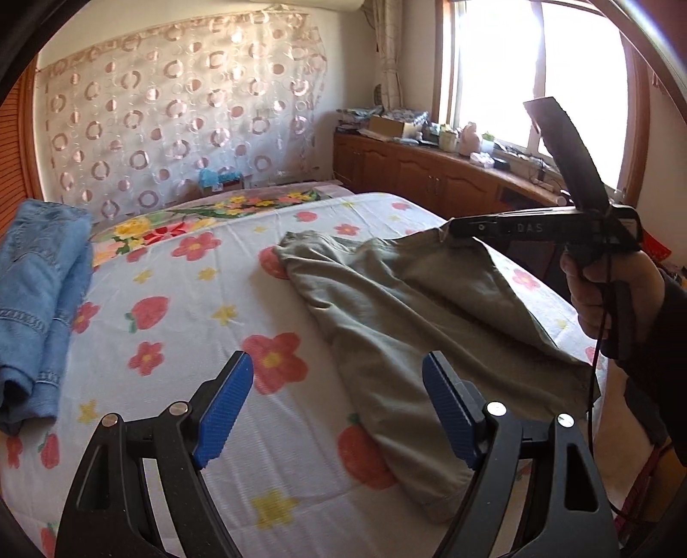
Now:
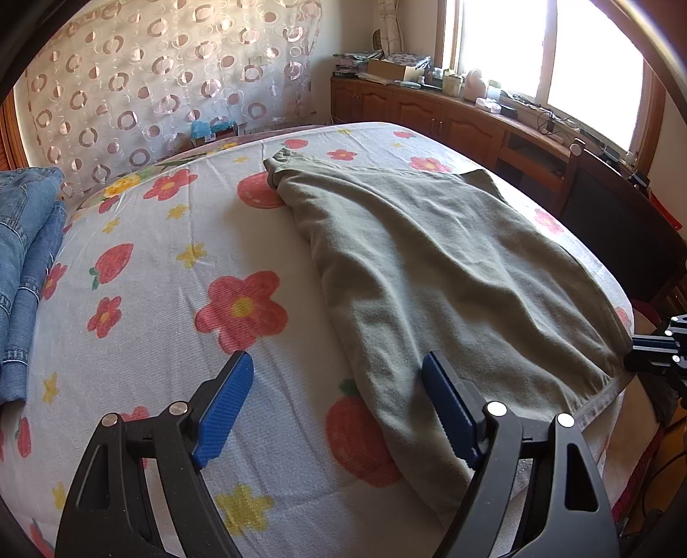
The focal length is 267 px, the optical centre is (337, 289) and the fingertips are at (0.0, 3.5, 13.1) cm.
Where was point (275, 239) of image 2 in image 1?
[295, 307]
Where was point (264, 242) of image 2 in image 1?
[286, 309]
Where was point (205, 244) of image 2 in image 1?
[235, 306]
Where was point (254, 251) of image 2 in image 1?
[279, 316]
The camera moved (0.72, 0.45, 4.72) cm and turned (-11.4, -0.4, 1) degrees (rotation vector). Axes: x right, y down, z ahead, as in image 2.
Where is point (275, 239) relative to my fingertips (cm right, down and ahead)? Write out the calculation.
Match in image 1: (295, 307)
Lens distortion: small
Without the rotation = (295, 307) rotated by (11.4, 0.4, -1) degrees = (297, 254)
Parallax in x = 297 - 275 = 22 px
Pixels from centre = 297 - 337 = -40 px
Depth = (focal length * move right - pixels from centre * move ahead) / parallax = (267 * 0.72 - (-40) * 4.72) / 22 = (192.24 - (-188.8)) / 22 = 381.04 / 22 = 17.3 cm
Right of the camera = (x - centre x) * depth / focal length = (275 - 337) * 17.3 / 267 = -4.0 cm
Down from the camera = (y - centre y) * depth / focal length = (239 - 289) * 17.3 / 267 = -3.2 cm
From the fingertips = (right, down, depth) - fingertips = (-4.0, -3.2, 17.3) - (0.0, 3.5, 13.1) = (-4.0, -6.7, 4.2) cm
Between the fingers? no
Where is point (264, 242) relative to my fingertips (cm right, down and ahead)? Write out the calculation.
Match in image 1: (286, 309)
Lens distortion: small
Without the rotation = (286, 309) rotated by (11.4, 0.4, -1) degrees = (288, 257)
Parallax in x = 288 - 264 = 24 px
Pixels from centre = 288 - 337 = -49 px
Depth = (focal length * move right - pixels from centre * move ahead) / parallax = (267 * 0.72 - (-49) * 4.72) / 24 = (192.24 - (-231.28)) / 24 = 423.52 / 24 = 17.6 cm
Right of the camera ~ -5.0 cm
Down from the camera ~ -3.2 cm
From the fingertips = (right, down, depth) - fingertips = (-5.0, -3.2, 17.6) - (0.0, 3.5, 13.1) = (-5.0, -6.7, 4.5) cm
Between the fingers? no
